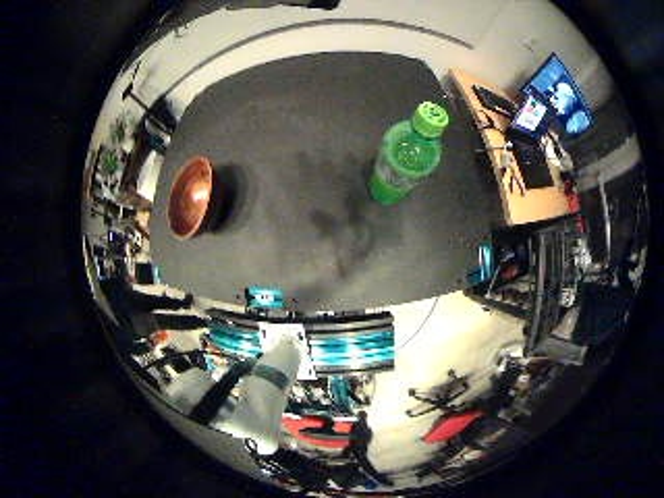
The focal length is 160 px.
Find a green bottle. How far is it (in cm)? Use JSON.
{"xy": [409, 154], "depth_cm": 15.8}
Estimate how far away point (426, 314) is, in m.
0.915
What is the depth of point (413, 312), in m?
0.916
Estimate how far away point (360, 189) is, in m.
0.342
